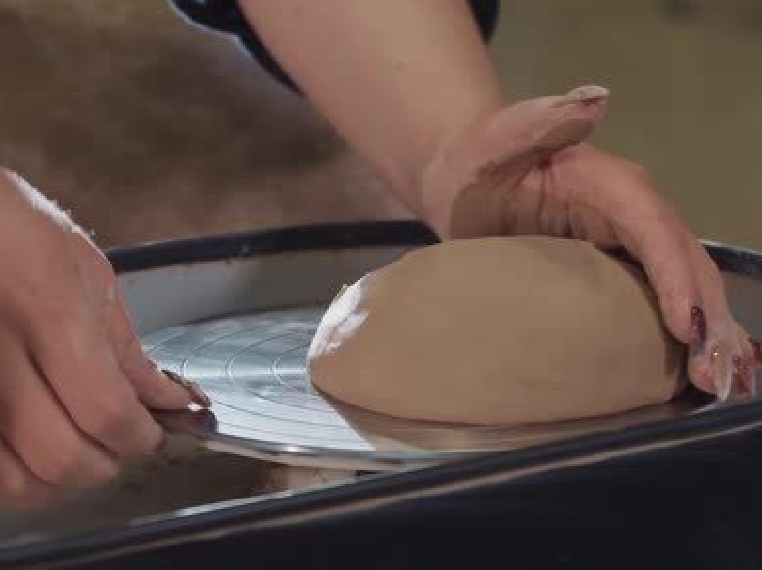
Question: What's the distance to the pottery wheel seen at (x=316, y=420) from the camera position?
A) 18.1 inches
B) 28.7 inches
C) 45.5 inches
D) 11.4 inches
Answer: C) 45.5 inches

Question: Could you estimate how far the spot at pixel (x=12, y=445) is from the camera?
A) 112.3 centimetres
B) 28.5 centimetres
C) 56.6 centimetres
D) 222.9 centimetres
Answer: A) 112.3 centimetres

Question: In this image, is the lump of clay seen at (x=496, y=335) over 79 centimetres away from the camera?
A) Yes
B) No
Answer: A) Yes

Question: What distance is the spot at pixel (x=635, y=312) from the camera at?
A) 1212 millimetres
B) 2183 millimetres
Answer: A) 1212 millimetres

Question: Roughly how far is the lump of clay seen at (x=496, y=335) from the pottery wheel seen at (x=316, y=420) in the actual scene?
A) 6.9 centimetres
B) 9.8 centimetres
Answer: B) 9.8 centimetres

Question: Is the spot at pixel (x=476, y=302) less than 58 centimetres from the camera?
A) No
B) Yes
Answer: A) No

